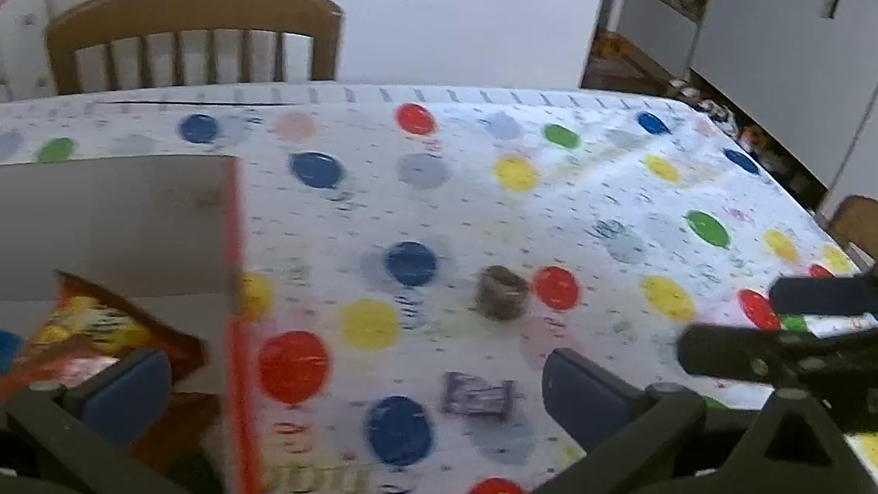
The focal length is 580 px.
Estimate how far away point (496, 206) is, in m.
0.462
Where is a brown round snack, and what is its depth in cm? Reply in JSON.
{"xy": [500, 293], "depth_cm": 35.3}
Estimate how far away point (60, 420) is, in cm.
8.0
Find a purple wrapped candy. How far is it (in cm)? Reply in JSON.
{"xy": [477, 394], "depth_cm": 31.4}
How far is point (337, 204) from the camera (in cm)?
44.8
